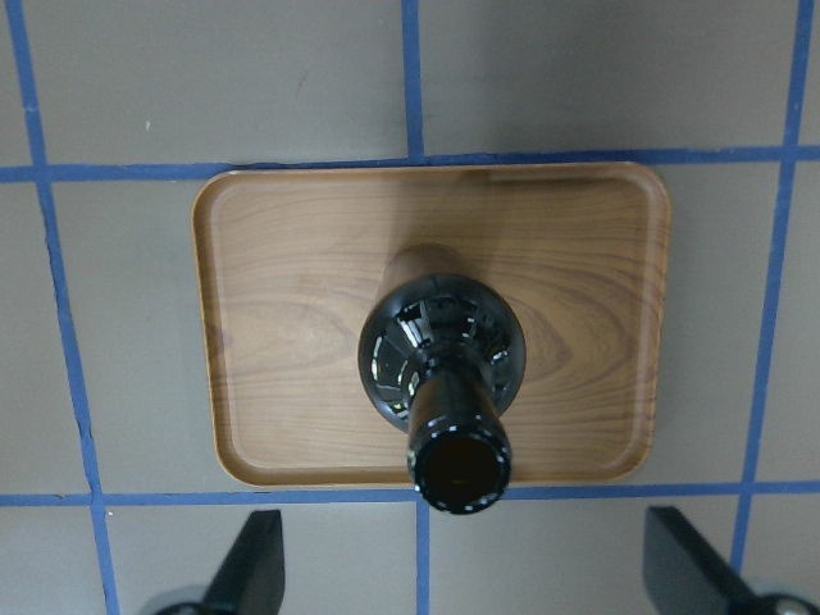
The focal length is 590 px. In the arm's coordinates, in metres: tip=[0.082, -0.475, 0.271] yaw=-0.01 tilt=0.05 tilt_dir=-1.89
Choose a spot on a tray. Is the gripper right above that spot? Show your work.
Tray: pixel (568, 240)
Spot straight below the gripper: (452, 459)
Error right in the image ≈ 0.091 m
Error up in the image ≈ 0.062 m
Image right, in the arm's axes = (cos(yaw), sin(yaw)) = (cos(-0.01), sin(-0.01)) = (1.000, -0.010)
Image up, in the arm's axes = (-sin(yaw), cos(yaw)) = (0.010, 1.000)
Move = error right · image right + error up · image up = 0.091 · (1.000, -0.010) + 0.062 · (0.010, 1.000) = (0.092, 0.061) m
New position = tip + move = (0.082, -0.475) + (0.092, 0.061) = (0.174, -0.414) m
Distance to move = √(0.092² + 0.061²) = 0.110 m
Lined up (within 0.02 m)? 0.110 ≥ 0.02, so no
